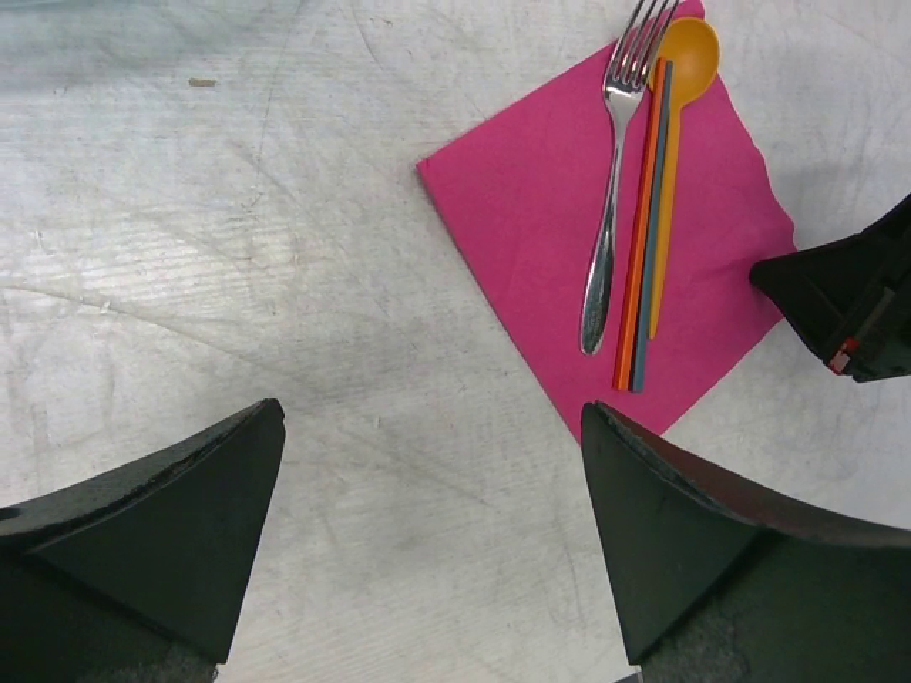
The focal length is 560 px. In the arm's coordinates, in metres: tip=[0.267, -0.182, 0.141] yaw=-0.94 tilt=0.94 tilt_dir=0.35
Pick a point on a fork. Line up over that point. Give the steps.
Fork: pixel (612, 199)
Where the gripper would land: (350, 383)
Offset right in the picture ≈ 0.142 m
Offset up in the picture ≈ 0.101 m
Picture right, in the arm's axes = (cos(yaw), sin(yaw)) = (cos(-0.94), sin(-0.94)) = (0.590, -0.808)
Picture up, in the arm's axes = (-sin(yaw), cos(yaw)) = (0.808, 0.590)
Move = offset right × picture right + offset up × picture up = 0.142 × (0.590, -0.808) + 0.101 × (0.808, 0.590) = (0.165, -0.055) m
Goal = tip + move = (0.267, -0.182) + (0.165, -0.055) = (0.432, -0.237) m
Length of the move = √(0.165² + (-0.055)²) = 0.174 m
Lined up before the move (within 0.02 m)? 0.174 ≥ 0.02, so no
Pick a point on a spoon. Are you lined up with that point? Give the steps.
Spoon: pixel (686, 60)
Where the gripper would land: (350, 383)
Offset right in the picture ≈ 0.184 m
Offset up in the picture ≈ 0.183 m
Picture right, in the arm's axes = (cos(yaw), sin(yaw)) = (cos(-0.94), sin(-0.94)) = (0.590, -0.808)
Picture up, in the arm's axes = (-sin(yaw), cos(yaw)) = (0.808, 0.590)
Move = offset right × picture right + offset up × picture up = 0.184 × (0.590, -0.808) + 0.183 × (0.808, 0.590) = (0.256, -0.041) m
Goal = tip + move = (0.267, -0.182) + (0.256, -0.041) = (0.523, -0.223) m
Length of the move = √(0.256² + (-0.041)²) = 0.259 m
Lined up (within 0.02 m)? 0.259 ≥ 0.02, so no
